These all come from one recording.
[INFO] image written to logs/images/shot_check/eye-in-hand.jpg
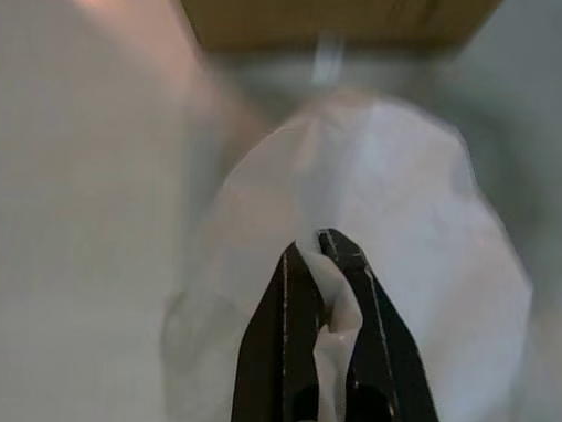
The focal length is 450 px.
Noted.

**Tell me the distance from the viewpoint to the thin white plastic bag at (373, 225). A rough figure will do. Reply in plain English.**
I'd estimate 142 millimeters.

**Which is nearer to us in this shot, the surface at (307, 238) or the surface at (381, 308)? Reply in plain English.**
The surface at (381, 308), I think.

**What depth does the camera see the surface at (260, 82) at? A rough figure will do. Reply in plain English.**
About 846 millimeters from the camera.

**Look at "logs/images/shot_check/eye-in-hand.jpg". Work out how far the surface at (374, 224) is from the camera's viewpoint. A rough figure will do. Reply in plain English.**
I'd say 143 millimeters.

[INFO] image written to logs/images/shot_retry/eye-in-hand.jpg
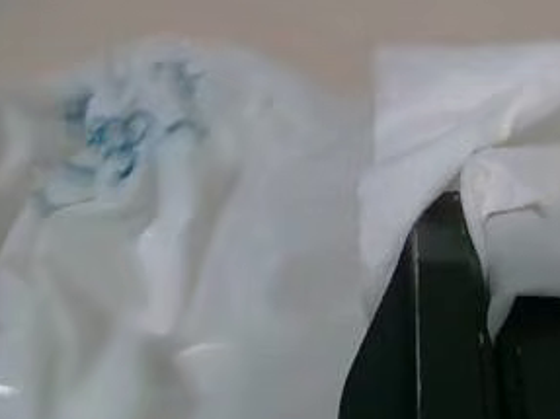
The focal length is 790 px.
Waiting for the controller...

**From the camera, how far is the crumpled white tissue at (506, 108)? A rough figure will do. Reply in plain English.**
I'd estimate 109 millimeters.

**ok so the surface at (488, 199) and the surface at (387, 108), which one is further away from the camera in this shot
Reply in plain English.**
The farther one is the surface at (387, 108).

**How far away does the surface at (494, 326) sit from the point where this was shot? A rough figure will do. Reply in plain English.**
The surface at (494, 326) sits about 82 millimeters away.

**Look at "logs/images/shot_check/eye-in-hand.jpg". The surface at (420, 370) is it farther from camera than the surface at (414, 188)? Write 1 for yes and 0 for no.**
0

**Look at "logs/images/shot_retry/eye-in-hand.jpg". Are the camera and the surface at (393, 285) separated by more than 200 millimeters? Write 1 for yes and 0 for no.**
0

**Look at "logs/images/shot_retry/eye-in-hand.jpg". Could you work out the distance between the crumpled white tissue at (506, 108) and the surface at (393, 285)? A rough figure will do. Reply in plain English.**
Just about 40 millimeters.

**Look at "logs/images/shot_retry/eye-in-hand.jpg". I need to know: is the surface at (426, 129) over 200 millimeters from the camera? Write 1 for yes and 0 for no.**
0

